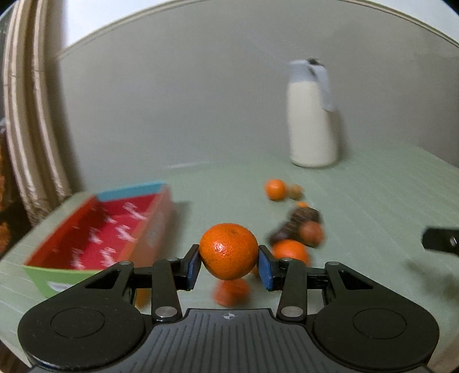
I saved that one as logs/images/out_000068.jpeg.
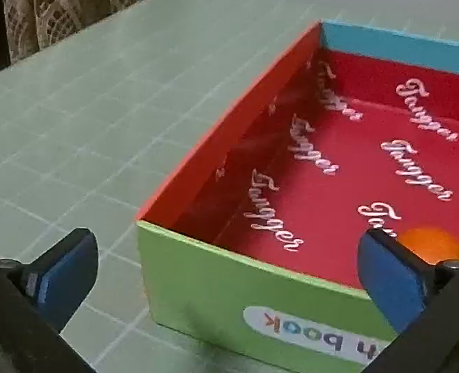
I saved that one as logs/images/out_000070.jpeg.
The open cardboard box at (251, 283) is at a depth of 17 centimetres.
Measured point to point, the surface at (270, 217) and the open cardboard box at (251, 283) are 11 centimetres apart.
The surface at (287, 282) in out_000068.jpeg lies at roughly 8 centimetres from the camera.
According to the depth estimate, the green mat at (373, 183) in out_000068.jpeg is 38 centimetres from the camera.
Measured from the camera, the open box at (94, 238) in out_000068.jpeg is 34 centimetres away.
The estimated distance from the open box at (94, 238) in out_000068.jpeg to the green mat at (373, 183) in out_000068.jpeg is 56 centimetres.
